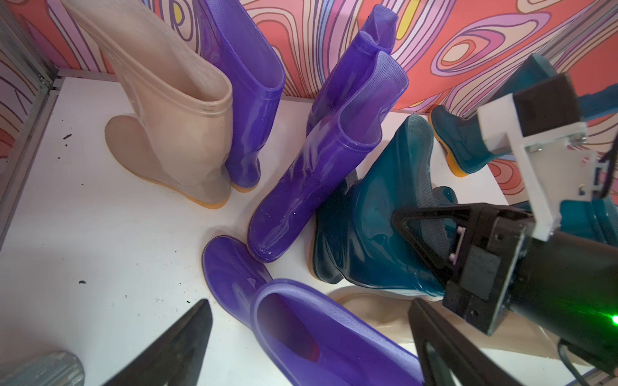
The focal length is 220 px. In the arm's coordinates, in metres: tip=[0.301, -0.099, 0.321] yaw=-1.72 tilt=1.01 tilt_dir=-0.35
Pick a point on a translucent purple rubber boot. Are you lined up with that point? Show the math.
Translucent purple rubber boot: pixel (237, 49)
Where the gripper would land, going straight down: (251, 316)
Error right in the image ~ -0.063 m
Error up in the image ~ 0.211 m
Image right, in the arm's axes = (cos(yaw), sin(yaw)) = (cos(-1.72), sin(-1.72)) = (-0.149, -0.989)
Image up, in the arm's axes = (-sin(yaw), cos(yaw)) = (0.989, -0.149)
Move = error right * image right + error up * image up = -0.063 * (-0.149, -0.989) + 0.211 * (0.989, -0.149) = (0.218, 0.031) m
Goal = tip + move = (0.301, -0.099) + (0.218, 0.031) = (0.519, -0.068) m
Length of the move = sqrt(0.218**2 + 0.031**2) = 0.220 m
Lined up (within 0.02 m)? 0.220 >= 0.02, so no
